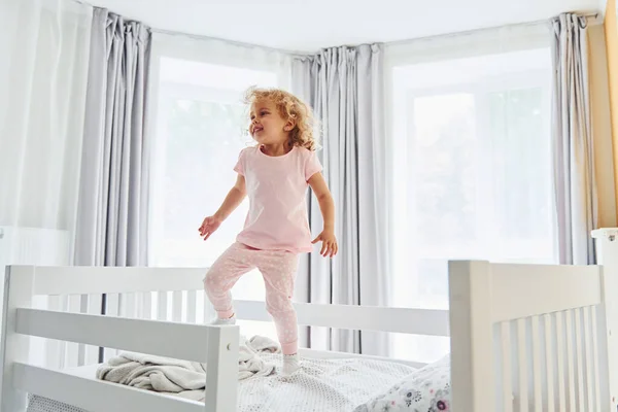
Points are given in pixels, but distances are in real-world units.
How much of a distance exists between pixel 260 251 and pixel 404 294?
1.45 metres

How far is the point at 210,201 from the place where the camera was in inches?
118

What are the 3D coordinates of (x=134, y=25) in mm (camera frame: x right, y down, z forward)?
(-811, -839, 2629)

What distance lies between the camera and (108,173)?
2.50 m

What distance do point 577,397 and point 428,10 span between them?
71.9 inches

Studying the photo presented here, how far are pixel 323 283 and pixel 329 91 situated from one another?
99 centimetres

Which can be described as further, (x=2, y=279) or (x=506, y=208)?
(x=506, y=208)

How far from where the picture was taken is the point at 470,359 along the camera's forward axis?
0.75 meters

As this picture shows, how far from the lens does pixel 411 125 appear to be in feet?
10.1

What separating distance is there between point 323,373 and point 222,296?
13.7 inches

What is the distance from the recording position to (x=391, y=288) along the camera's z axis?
8.98 ft

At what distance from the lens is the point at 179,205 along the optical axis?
9.69ft

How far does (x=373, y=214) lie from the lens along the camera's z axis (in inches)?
109

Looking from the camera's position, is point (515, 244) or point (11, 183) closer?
point (11, 183)

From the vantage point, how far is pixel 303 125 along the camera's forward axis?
167 cm

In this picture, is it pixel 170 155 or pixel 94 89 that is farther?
pixel 170 155

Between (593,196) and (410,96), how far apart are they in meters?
1.12

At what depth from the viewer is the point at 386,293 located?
8.87ft

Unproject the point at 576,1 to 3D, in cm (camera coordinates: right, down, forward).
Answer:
(111, -85, 235)

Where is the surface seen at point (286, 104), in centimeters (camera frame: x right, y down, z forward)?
(-6, -30, 165)

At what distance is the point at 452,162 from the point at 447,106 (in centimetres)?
31
